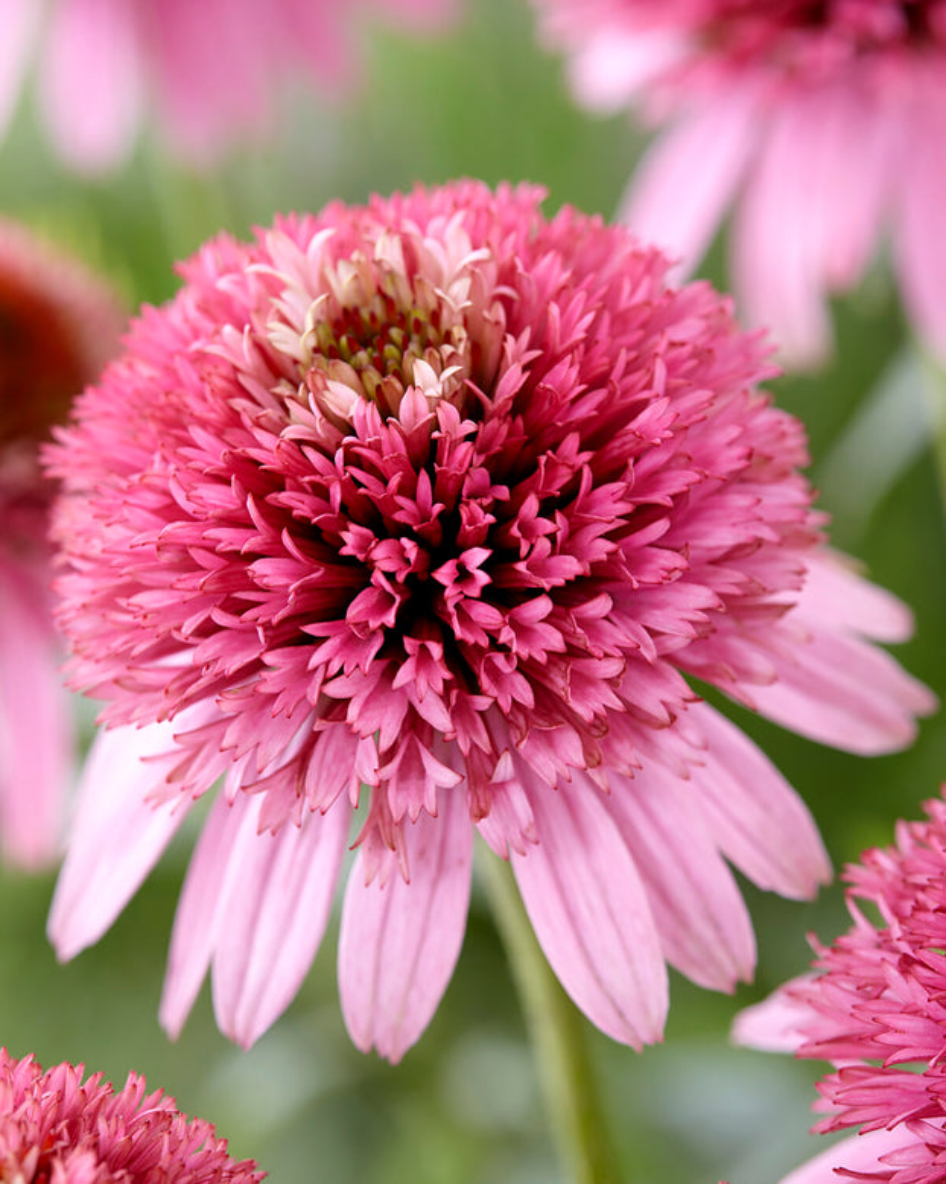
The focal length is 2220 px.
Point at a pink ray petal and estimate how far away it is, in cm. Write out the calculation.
Location: (595, 915)
Opposite edges: (549, 787), (641, 1046)
Size in the image = √((641 − 549)² + (1046 − 787)²) = 275 px
Real size ≈ 2.1 cm
Depth = focal length × real size ÷ size in the image = 2220 × 2.1 ÷ 275 = 17.0 cm
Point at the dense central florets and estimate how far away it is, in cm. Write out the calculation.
Location: (426, 501)
Opposite edges: (67, 544), (803, 458)
Size in the image = √((803 − 67)² + (544 − 458)²) = 741 px
Real size ≈ 5.6 cm
Depth = focal length × real size ÷ size in the image = 2220 × 5.6 ÷ 741 = 16.8 cm
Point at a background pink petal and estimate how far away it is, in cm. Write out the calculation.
Location: (780, 244)
Opposite edges: (774, 110), (796, 366)
Size in the image = √((796 − 774)² + (366 − 110)²) = 257 px
Real size ≈ 2.9 cm
Depth = focal length × real size ÷ size in the image = 2220 × 2.9 ÷ 257 = 25.1 cm
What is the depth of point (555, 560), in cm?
16.3
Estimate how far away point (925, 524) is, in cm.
29.2
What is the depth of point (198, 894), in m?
0.176
